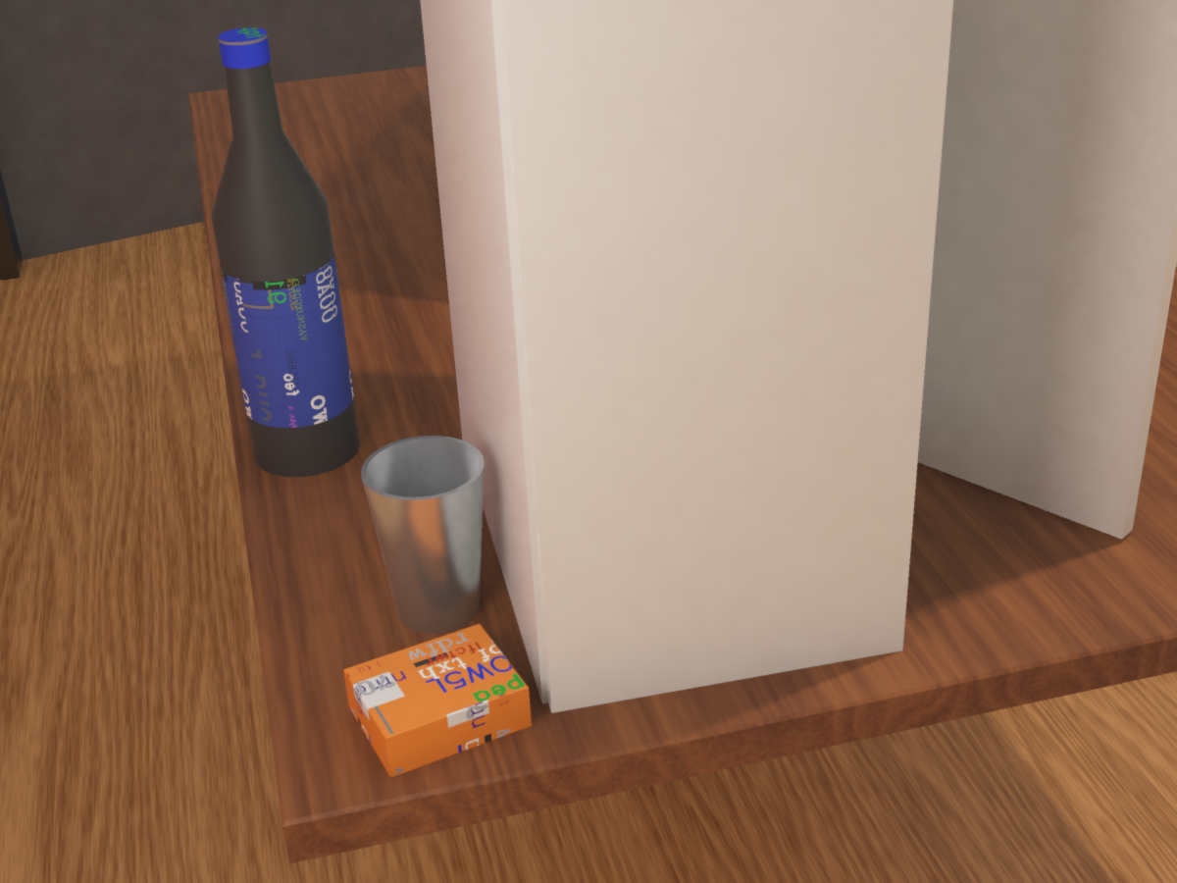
Which has the larger depth value, the cup located at x=429, y=528 or the bottle located at x=280, y=281?
Options: the bottle | the cup
Answer: the bottle
Which has the larger depth value, the surface at x=739, y=371 or the surface at x=459, y=605?
Options: the surface at x=459, y=605 | the surface at x=739, y=371
Answer: the surface at x=459, y=605
Which has the larger depth value, the box located at x=436, y=699 or the surface at x=1009, y=561?
Options: the surface at x=1009, y=561 | the box located at x=436, y=699
Answer: the surface at x=1009, y=561
Which has the larger depth value, the surface at x=621, y=316 or the surface at x=503, y=492?
Options: the surface at x=621, y=316 | the surface at x=503, y=492
Answer: the surface at x=503, y=492
